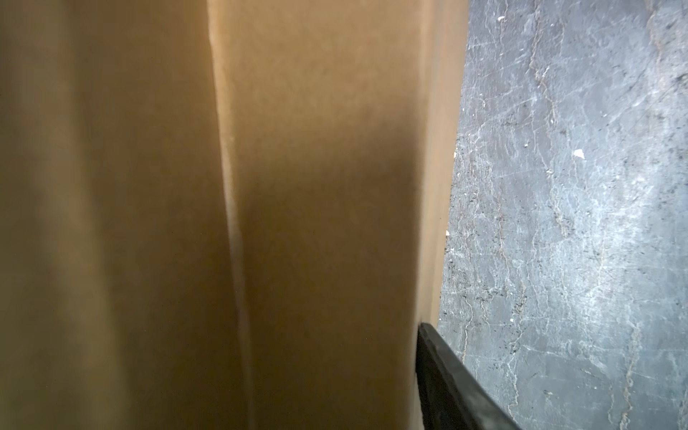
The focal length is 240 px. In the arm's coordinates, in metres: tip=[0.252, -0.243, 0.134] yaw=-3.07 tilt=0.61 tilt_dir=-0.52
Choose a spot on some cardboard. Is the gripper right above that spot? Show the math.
Cardboard: at (228, 147)
Where the gripper would land: (416, 248)
Gap right in the picture ≈ -0.011 m
Gap up in the picture ≈ 0.069 m
Picture right, in the arm's axes = (cos(yaw), sin(yaw)) = (cos(-3.07), sin(-3.07)) = (-0.997, -0.072)
Picture up, in the arm's axes = (-sin(yaw), cos(yaw)) = (0.072, -0.997)
Move = gap right × picture right + gap up × picture up = -0.011 × (-0.997, -0.072) + 0.069 × (0.072, -0.997) = (0.016, -0.068) m
Goal = tip + move = (0.252, -0.243) + (0.016, -0.068) = (0.268, -0.311) m
Distance to move = √(0.016² + (-0.068)²) = 0.070 m
Lined up (within 0.02 m)? 0.070 ≥ 0.02, so no
